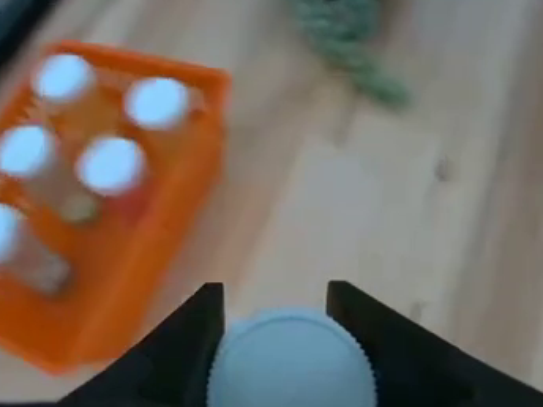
| the pill bottle located at column 289, row 399 distance to camera | 7 cm |
| direct distance the pill bottle located at column 289, row 399–the surface at column 10, row 114 | 24 cm |
| the surface at column 371, row 125 compared to the surface at column 366, row 270, nearer | the surface at column 366, row 270 |
| farther from lens, the surface at column 112, row 379 or the surface at column 10, row 114 | the surface at column 10, row 114 |
| nearer item, the surface at column 404, row 101 vs the surface at column 259, row 380 | the surface at column 259, row 380 |
| the surface at column 79, row 130 depth estimate | 27 cm |
